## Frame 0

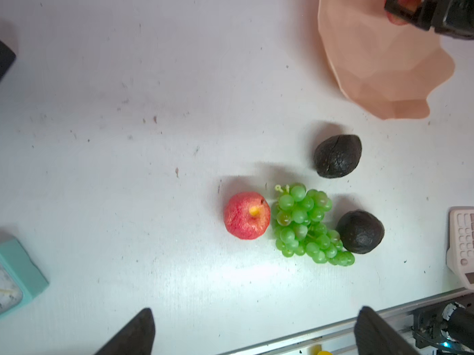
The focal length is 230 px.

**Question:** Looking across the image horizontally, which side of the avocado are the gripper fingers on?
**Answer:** left

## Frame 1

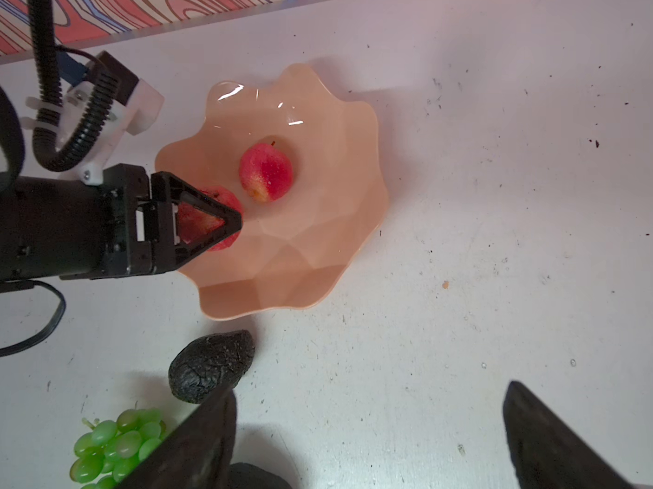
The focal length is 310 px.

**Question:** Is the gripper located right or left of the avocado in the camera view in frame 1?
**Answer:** right

